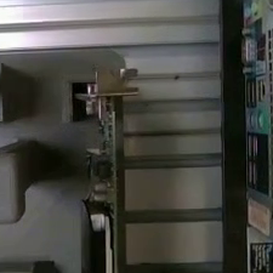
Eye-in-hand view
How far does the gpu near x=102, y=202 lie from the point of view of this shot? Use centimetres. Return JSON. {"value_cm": 27.4}
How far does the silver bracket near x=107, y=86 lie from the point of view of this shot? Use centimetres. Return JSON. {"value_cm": 21.8}
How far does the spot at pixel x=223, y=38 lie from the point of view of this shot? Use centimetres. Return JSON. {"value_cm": 33.3}
